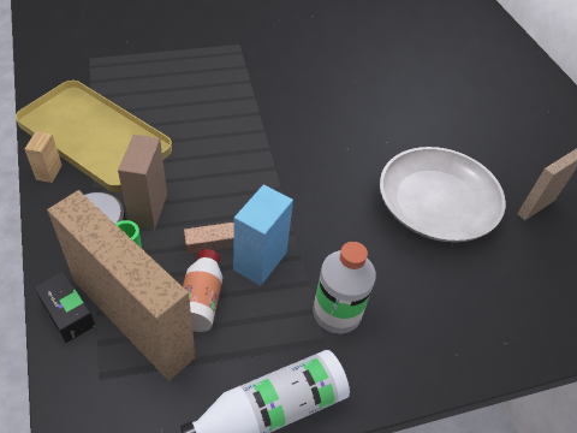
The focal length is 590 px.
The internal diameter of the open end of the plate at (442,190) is 0.175 m.
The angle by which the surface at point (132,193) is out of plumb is 0°.
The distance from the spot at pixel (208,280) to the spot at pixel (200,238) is 0.088 m.
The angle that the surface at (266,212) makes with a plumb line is 90°.
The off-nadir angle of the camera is 39°.
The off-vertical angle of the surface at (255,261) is 0°.
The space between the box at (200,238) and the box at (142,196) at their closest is 0.047 m.
